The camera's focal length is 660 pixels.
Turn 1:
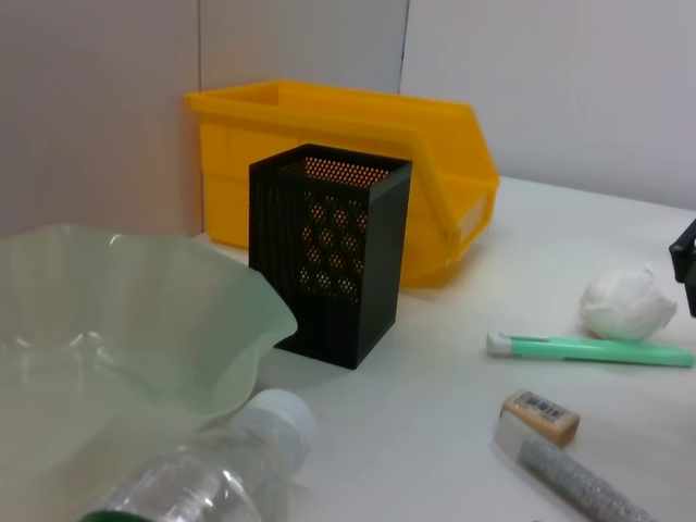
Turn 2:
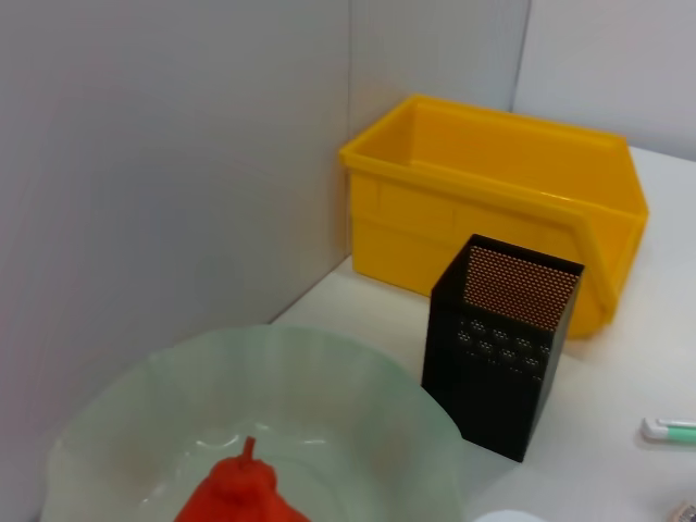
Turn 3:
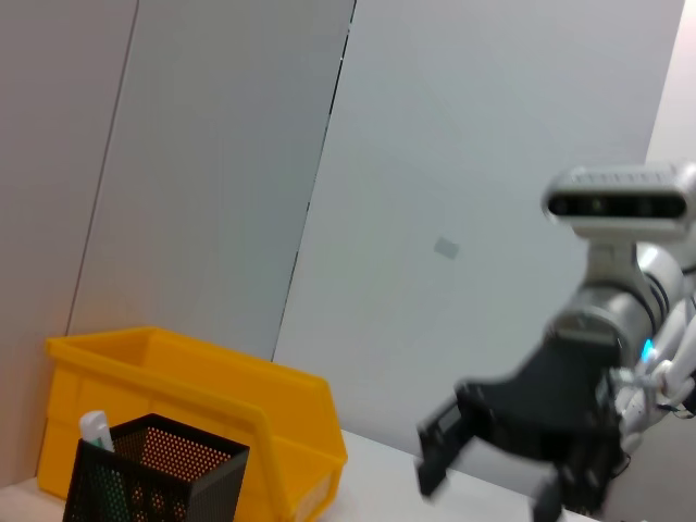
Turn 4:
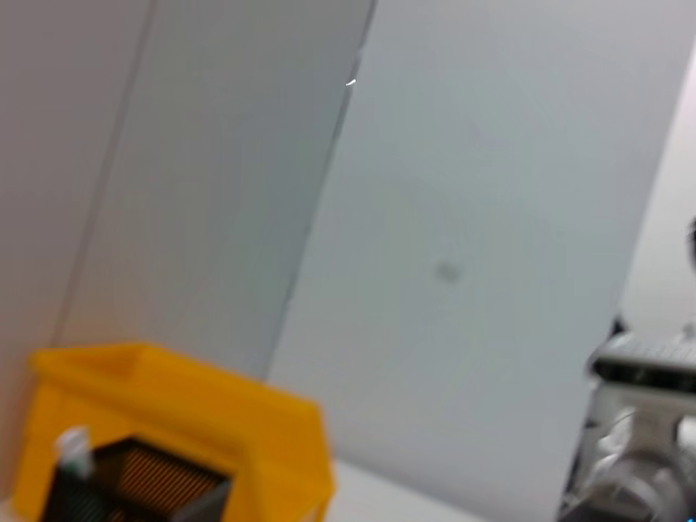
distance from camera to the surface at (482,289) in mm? About 891 millimeters.
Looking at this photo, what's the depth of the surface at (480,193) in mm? About 902 millimeters.
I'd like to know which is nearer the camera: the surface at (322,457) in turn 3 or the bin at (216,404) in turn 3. The bin at (216,404) in turn 3.
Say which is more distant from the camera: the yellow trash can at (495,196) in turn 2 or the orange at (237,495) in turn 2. The yellow trash can.
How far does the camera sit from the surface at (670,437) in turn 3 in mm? About 2496 millimeters.
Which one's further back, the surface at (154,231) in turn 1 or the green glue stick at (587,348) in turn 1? The surface at (154,231) in turn 1.
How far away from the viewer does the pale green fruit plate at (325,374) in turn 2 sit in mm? About 417 millimeters.
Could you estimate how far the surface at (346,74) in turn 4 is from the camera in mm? About 981 millimeters.
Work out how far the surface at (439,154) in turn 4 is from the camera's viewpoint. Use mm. About 926 millimeters.
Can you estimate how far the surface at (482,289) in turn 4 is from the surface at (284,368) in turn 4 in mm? About 309 millimeters.
